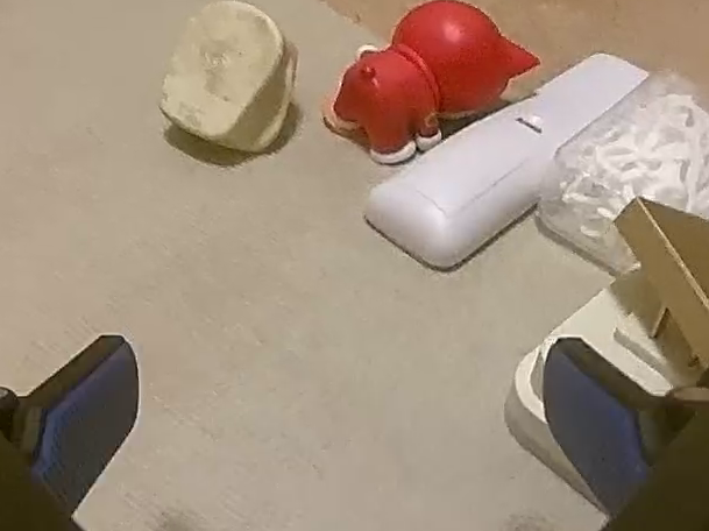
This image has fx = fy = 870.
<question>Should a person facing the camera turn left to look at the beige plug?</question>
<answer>no</answer>
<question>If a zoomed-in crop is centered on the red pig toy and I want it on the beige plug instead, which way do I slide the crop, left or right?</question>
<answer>left</answer>
